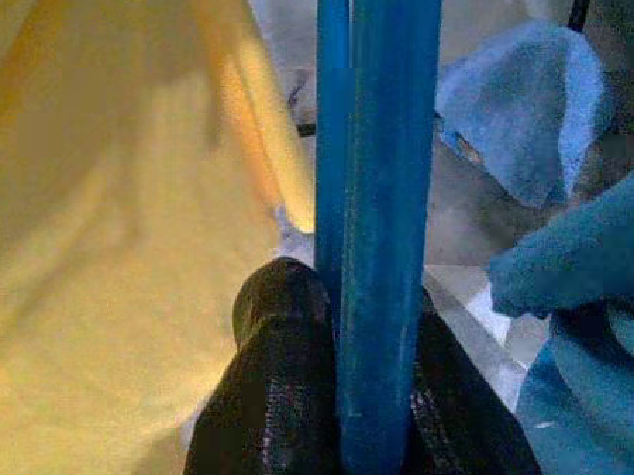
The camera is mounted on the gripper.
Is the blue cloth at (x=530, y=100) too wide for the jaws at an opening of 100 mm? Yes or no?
Yes.
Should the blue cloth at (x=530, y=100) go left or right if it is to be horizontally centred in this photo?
Left.
